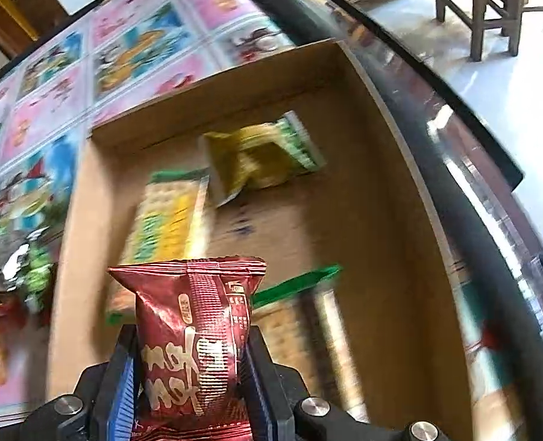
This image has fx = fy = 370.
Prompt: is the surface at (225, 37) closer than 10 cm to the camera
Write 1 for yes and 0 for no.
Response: 0

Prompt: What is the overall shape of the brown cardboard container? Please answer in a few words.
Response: Rectangular, with raised sides

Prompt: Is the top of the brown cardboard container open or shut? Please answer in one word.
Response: Open

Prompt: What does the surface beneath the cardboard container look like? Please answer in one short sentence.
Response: The surface is covered with a colourful pattern of picture squares.

